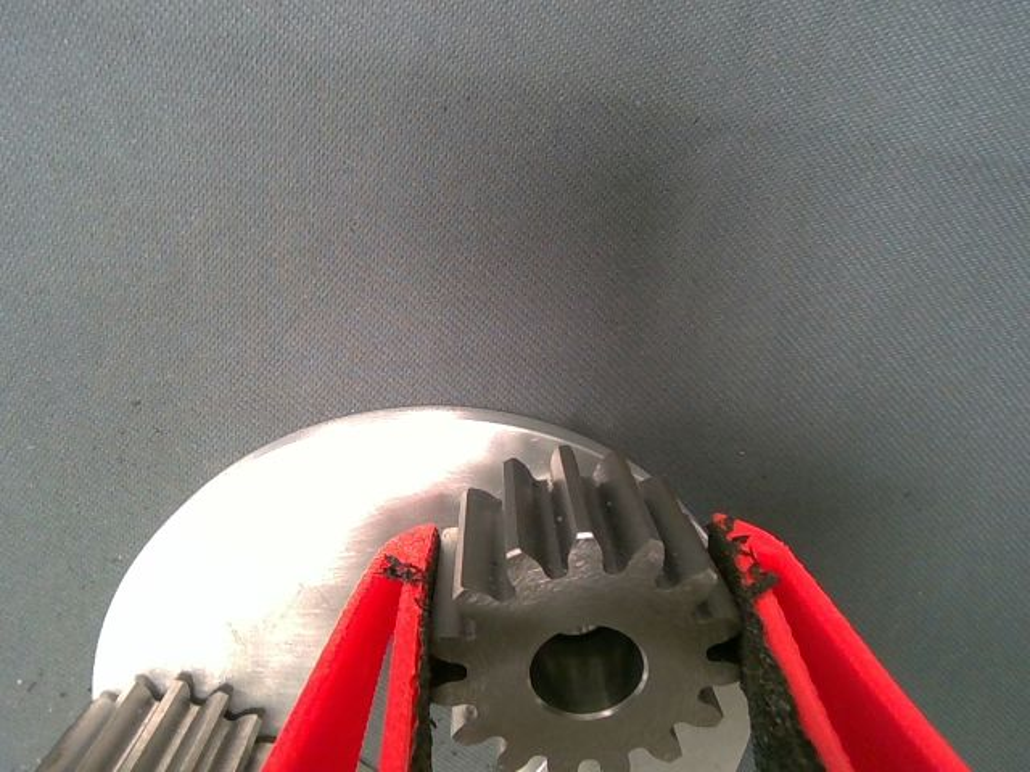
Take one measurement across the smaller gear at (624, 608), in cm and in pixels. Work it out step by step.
True span ≈ 3.9 cm
Edge pixels: (435, 608), (734, 608)
Span in the image = 734 − 435 = 299 px
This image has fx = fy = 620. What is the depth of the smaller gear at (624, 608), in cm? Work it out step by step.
Distance = focal length × true span ÷ span in the image = 620 × 3.9 ÷ 299 = 8.1 cm
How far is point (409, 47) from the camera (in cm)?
10.2
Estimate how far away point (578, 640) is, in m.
0.088
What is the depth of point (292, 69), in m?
0.102
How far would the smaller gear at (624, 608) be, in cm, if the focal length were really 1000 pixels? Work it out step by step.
Distance = focal length × true span ÷ span in the image = 1000 × 3.9 ÷ 299 = 13.0 cm
